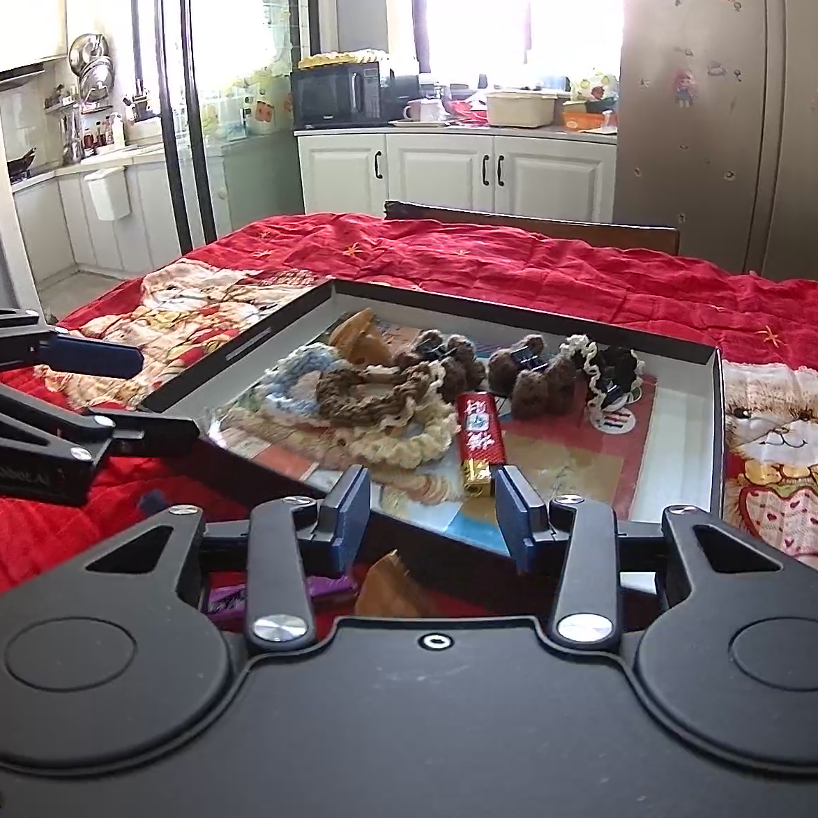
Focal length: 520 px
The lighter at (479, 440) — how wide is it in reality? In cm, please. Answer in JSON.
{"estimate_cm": 2.5}
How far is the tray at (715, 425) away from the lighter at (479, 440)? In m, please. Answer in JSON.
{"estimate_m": 0.139}
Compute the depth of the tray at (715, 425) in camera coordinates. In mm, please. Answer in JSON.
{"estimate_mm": 268}
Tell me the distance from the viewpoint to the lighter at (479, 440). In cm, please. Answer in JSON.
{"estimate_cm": 28.8}
